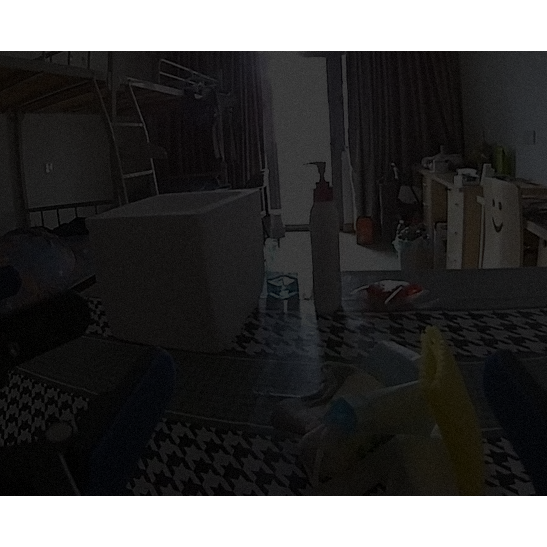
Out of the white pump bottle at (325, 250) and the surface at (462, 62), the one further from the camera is the surface at (462, 62).
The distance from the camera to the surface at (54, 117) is 2.5 m.
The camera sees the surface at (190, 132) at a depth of 3.9 m.
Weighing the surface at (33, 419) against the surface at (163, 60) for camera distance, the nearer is the surface at (33, 419).
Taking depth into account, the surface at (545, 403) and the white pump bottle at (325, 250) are 0.4 m apart.
